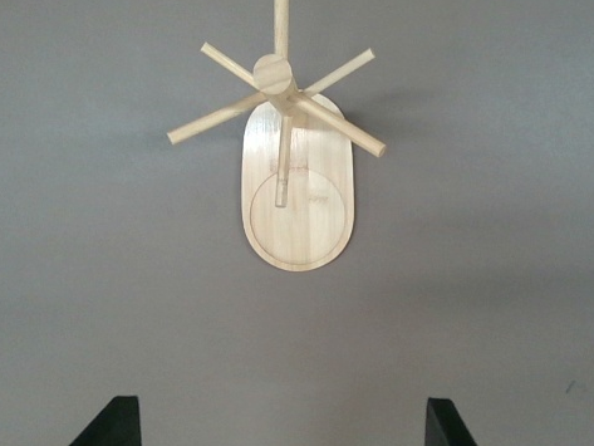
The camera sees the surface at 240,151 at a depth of 60.7 cm.
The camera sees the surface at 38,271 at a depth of 63.9 cm.
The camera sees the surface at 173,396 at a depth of 65.0 cm.
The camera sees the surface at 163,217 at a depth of 62.2 cm.
